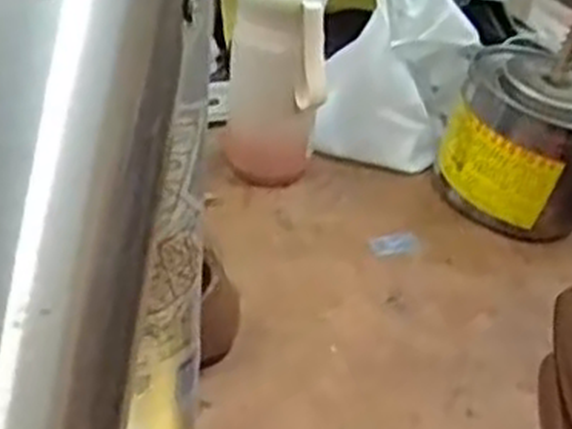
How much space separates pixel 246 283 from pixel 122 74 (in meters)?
0.587

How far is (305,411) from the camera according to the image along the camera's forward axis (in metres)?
0.615

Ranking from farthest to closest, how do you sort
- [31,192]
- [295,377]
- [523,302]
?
[523,302] → [295,377] → [31,192]

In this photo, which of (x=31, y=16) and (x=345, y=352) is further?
(x=345, y=352)

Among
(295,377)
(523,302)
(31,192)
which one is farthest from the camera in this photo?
(523,302)

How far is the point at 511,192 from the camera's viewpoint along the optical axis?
755 mm

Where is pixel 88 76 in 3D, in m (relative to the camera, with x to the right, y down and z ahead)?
(-0.023, -0.016, 0.111)

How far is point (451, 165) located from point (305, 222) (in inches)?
5.21

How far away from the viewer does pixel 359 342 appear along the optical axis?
660mm

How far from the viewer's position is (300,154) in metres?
0.787

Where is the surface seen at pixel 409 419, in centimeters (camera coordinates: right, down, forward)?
(7.9, 13.0, 61.2)

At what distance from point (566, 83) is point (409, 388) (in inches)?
11.13

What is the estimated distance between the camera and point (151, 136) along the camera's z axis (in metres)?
0.120

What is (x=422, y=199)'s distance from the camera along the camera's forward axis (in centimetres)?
80.4

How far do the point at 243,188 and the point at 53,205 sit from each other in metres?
0.694

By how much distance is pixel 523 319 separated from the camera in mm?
688

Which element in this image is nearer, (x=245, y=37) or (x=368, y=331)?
(x=368, y=331)

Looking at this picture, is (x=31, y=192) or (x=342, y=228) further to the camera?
(x=342, y=228)

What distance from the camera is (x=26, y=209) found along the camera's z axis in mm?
109

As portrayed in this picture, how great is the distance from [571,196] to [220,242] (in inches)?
11.36

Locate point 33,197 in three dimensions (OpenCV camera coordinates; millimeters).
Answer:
(-28, -2, 109)

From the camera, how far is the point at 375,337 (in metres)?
0.668

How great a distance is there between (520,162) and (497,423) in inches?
8.92
